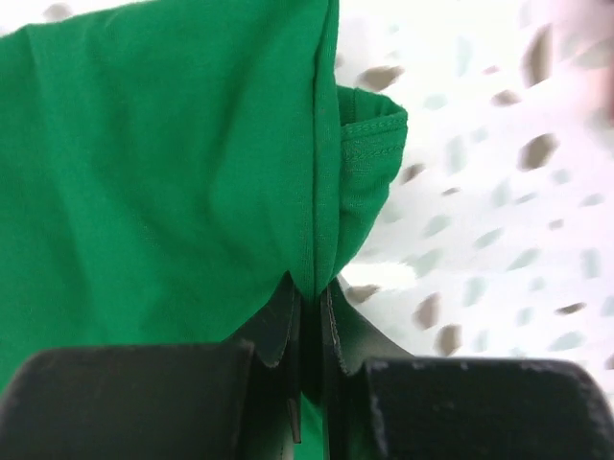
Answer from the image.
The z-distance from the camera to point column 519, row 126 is 18.9cm.
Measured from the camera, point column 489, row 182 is 19.4cm away.
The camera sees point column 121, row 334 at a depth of 17.9cm.
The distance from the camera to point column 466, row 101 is 18.3cm.
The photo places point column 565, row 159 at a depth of 19.6cm.
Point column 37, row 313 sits 18.0cm from the camera.
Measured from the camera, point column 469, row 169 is 19.1cm away.
